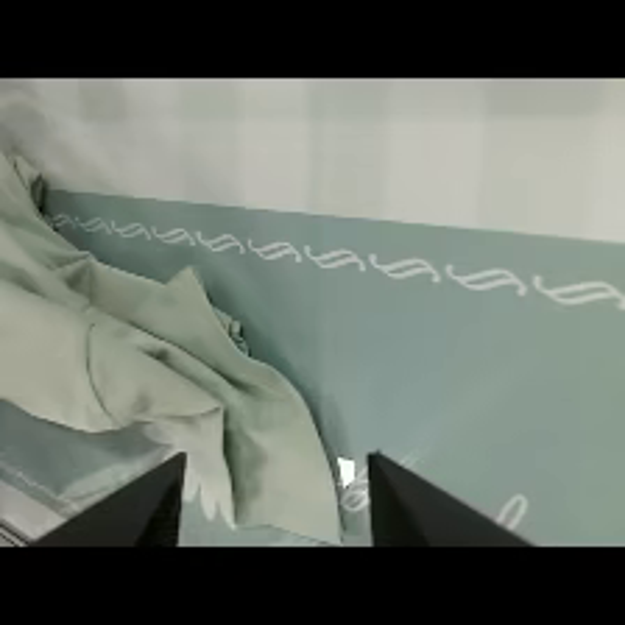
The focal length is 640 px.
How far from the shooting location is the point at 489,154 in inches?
9.53

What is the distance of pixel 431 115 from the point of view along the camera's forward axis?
0.25 meters

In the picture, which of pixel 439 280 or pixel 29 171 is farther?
pixel 29 171

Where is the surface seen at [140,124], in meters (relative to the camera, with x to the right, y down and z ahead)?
(-0.072, -0.124, 0.354)

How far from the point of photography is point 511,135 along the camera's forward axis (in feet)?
0.77

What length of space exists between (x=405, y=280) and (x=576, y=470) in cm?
10.1

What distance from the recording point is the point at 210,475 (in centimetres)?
38.1

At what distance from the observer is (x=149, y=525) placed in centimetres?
15.3

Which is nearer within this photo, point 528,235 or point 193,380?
point 528,235

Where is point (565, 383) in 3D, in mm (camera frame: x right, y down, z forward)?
(110, 14, 241)

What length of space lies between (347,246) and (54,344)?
6.88 inches

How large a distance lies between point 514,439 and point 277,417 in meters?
0.12

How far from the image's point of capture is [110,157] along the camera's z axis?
379 millimetres

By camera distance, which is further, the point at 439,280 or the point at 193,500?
the point at 193,500

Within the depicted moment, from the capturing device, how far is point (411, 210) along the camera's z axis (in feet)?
0.88

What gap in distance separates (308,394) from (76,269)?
0.16m

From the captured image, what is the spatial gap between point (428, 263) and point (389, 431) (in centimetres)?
8.2

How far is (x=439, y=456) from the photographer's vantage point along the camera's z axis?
28.6 cm

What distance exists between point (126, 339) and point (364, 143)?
0.17 metres

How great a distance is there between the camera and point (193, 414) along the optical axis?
0.35m

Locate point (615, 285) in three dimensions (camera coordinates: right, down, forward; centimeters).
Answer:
(11.9, -2.1, 22.2)
